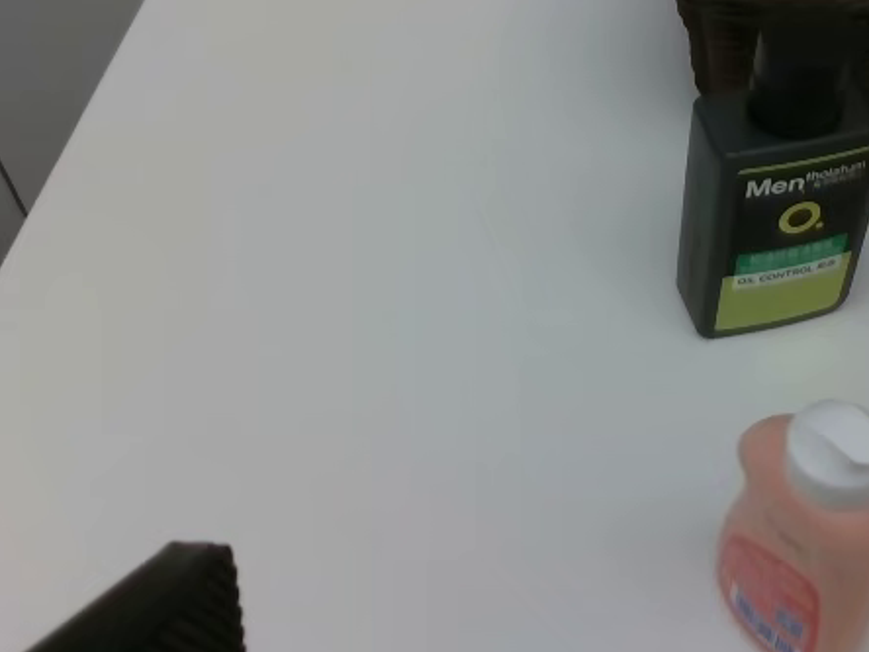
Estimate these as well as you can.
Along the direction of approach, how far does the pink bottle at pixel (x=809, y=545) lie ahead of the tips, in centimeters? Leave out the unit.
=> 21.4
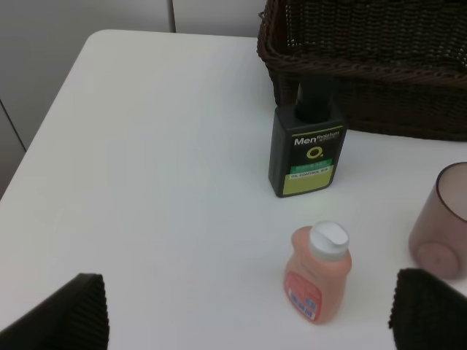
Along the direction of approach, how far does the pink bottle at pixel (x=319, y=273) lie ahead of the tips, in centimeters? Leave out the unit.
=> 21.3
